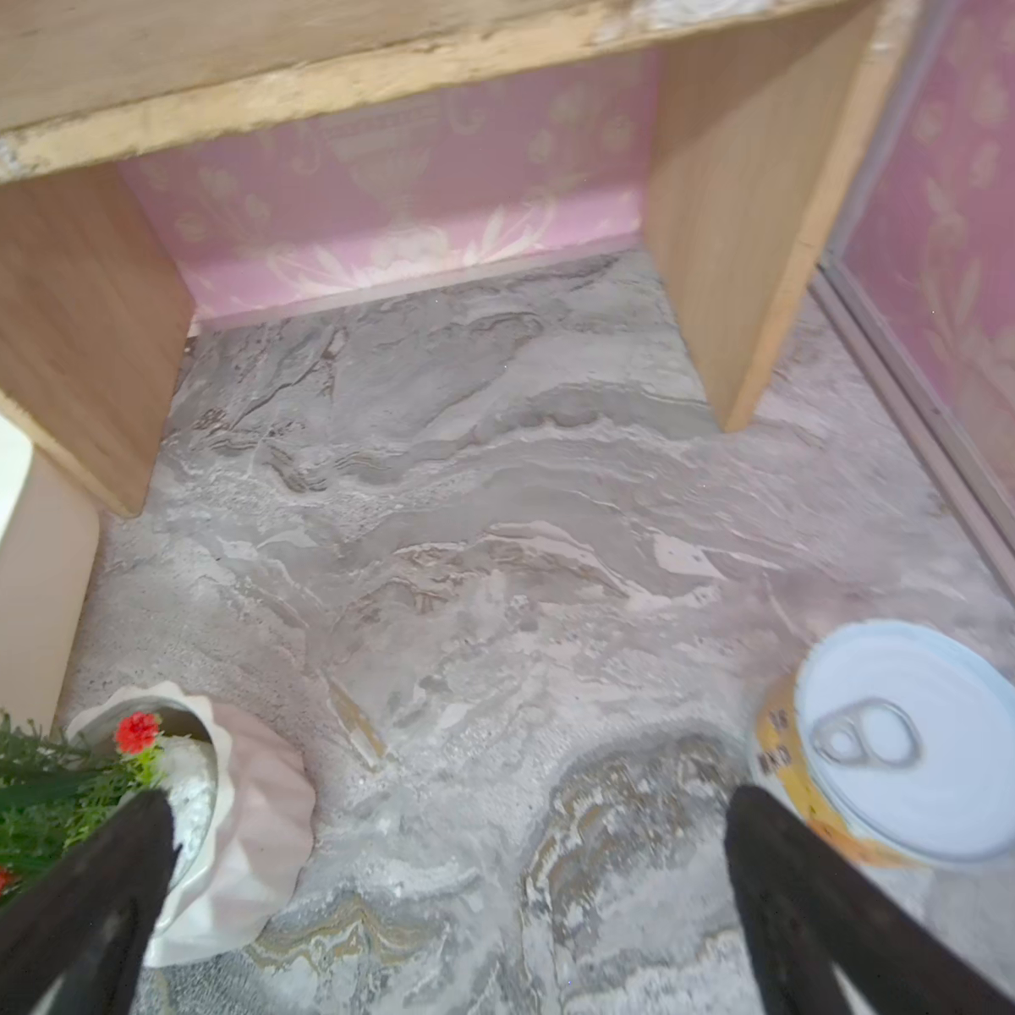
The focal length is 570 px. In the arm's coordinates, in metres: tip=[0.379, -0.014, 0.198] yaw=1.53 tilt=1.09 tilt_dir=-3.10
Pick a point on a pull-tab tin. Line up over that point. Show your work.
Pull-tab tin: at (921, 748)
Spot straight below the gripper: (509, 892)
Error right in the image ≈ 0.144 m
Error up in the image ≈ 0.035 m
Image right, in the arm's axes = (cos(yaw), sin(yaw)) = (cos(1.53), sin(1.53)) = (0.041, 0.999)
Image up, in the arm's axes = (-sin(yaw), cos(yaw)) = (-0.999, 0.041)
Move = error right × image right + error up × image up = 0.144 × (0.041, 0.999) + 0.035 × (-0.999, 0.041) = (-0.029, 0.145) m
New position = tip + move = (0.379, -0.014) + (-0.029, 0.145) = (0.350, 0.131) m
Distance to move = √((-0.029)² + 0.145²) = 0.148 m
Lined up already (within 0.02 m)? 0.148 ≥ 0.02, so no
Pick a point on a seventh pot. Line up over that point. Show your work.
Seventh pot: at (262, 834)
Spot straight below the gripper: (509, 892)
Error right in the image ≈ -0.090 m
Error up in the image ≈ 0.014 m
Image right, in the arm's axes = (cos(yaw), sin(yaw)) = (cos(1.53), sin(1.53)) = (0.041, 0.999)
Image up, in the arm's axes = (-sin(yaw), cos(yaw)) = (-0.999, 0.041)
Move = error right × image right + error up × image up = -0.090 × (0.041, 0.999) + 0.014 × (-0.999, 0.041) = (-0.018, -0.089) m
New position = tip + move = (0.379, -0.014) + (-0.018, -0.089) = (0.361, -0.103) m
Distance to move = √((-0.018)² + (-0.089)²) = 0.091 m
Lined up already (within 0.02 m)? 0.091 ≥ 0.02, so no
